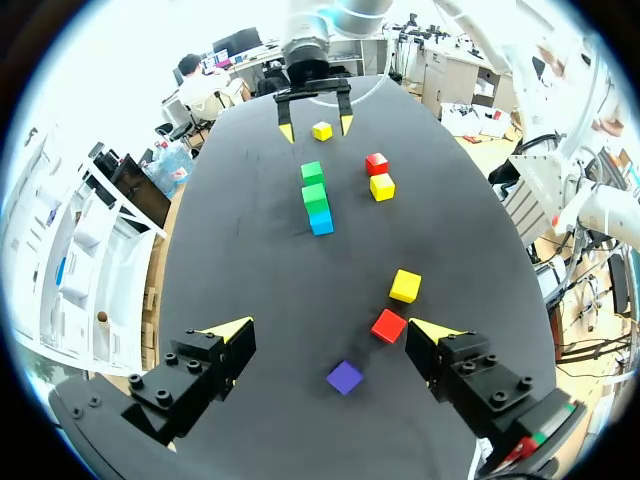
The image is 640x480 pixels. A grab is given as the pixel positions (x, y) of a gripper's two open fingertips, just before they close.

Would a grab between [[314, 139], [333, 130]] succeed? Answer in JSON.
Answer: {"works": true}

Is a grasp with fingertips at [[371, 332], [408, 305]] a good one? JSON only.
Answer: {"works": false, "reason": "finger_hits_object"}

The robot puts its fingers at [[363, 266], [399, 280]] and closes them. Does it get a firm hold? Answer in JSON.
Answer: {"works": false, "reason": "finger_hits_object"}

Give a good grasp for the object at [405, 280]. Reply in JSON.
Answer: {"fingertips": [[384, 282], [421, 295]]}

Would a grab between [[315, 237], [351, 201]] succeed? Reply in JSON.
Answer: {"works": false, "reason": "slips"}

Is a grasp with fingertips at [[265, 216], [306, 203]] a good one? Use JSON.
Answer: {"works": false, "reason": "finger_hits_object"}

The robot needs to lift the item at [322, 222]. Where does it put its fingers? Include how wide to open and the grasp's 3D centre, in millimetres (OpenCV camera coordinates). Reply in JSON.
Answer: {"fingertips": [[301, 215], [335, 207]], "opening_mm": 51, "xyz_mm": [-16, -49, 306]}

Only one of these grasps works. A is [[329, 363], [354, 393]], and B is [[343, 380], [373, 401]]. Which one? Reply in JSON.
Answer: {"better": "A", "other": "finger_hits_object"}

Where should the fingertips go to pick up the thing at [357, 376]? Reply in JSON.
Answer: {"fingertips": [[330, 361], [361, 389]]}

